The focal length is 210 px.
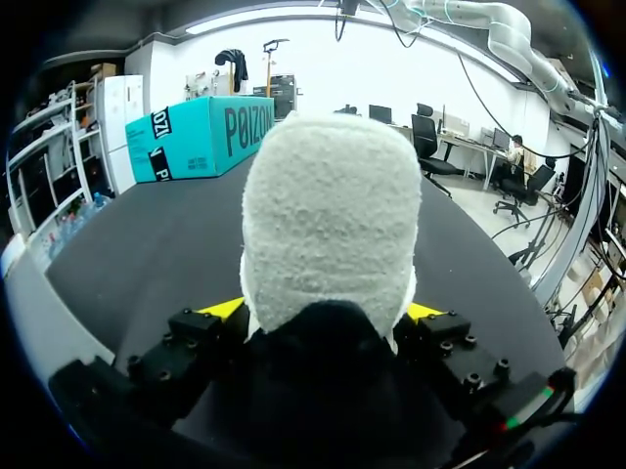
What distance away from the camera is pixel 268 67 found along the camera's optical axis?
1744 mm

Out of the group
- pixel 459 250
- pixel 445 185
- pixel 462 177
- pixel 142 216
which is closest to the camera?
pixel 459 250

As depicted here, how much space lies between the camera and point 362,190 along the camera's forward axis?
0.172ft

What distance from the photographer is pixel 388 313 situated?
0.066 meters

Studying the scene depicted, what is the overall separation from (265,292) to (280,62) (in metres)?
3.281

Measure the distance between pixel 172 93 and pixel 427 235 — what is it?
3843mm

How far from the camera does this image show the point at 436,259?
0.176 meters

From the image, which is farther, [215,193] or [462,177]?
[462,177]

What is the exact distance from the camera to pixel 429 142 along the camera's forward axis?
200.0 centimetres

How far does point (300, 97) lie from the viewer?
2.520m

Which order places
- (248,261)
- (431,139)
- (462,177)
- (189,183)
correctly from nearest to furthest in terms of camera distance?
(248,261) < (189,183) < (431,139) < (462,177)

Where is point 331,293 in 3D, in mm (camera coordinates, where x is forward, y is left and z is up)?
(60, -4, -19)

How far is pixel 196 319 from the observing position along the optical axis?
0.067 metres

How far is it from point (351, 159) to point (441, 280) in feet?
0.511

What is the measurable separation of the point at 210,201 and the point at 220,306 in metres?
0.219

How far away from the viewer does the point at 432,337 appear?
0.060 meters

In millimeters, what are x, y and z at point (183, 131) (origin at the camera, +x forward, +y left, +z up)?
(296, 253, 186)

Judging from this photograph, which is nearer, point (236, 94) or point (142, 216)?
point (142, 216)

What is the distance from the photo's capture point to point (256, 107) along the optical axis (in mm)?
472

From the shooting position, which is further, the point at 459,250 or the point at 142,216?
the point at 142,216

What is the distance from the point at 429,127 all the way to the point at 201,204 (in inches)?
105.62

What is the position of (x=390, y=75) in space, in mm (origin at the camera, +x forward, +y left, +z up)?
(2277, -1084, 2284)

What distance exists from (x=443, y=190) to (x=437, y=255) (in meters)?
2.477
